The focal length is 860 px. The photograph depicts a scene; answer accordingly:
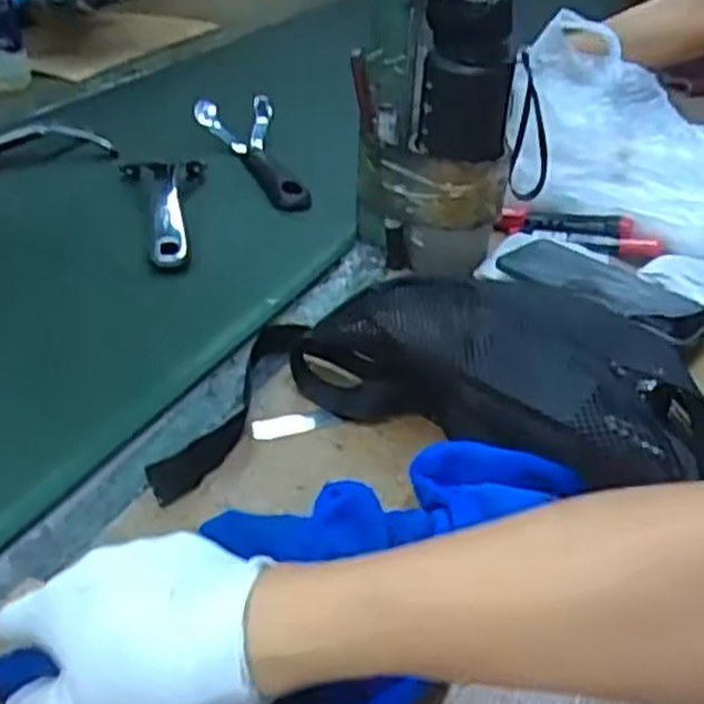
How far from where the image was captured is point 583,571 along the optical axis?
311 mm

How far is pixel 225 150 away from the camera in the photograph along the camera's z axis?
3.121 feet

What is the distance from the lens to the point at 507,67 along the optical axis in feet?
2.095

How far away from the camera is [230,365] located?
61.2 centimetres

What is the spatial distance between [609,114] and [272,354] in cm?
38.3

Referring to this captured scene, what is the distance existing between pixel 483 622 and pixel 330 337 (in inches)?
11.87

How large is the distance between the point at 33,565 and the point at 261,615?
192mm

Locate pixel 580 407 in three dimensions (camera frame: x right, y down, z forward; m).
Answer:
(0.126, 0.031, 0.473)

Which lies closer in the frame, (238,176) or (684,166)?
(684,166)

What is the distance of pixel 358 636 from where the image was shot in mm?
308

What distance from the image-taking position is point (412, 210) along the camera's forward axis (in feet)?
2.299

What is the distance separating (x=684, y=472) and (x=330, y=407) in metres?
0.229

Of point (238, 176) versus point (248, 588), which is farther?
point (238, 176)

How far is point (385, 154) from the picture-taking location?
2.267ft

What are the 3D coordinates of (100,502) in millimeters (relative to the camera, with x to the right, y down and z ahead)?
(-145, 87, 491)

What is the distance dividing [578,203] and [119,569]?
57.5 centimetres

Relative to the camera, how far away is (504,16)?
0.613 m

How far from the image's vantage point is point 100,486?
501 mm

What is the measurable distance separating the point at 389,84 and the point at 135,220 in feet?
0.933

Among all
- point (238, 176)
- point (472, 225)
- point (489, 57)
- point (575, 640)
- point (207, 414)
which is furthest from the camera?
point (238, 176)

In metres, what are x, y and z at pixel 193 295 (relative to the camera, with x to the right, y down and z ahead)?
(-0.135, -0.048, 0.729)

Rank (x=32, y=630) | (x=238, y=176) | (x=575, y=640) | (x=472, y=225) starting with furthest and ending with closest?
(x=238, y=176)
(x=472, y=225)
(x=32, y=630)
(x=575, y=640)

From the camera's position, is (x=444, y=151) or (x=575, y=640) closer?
(x=575, y=640)
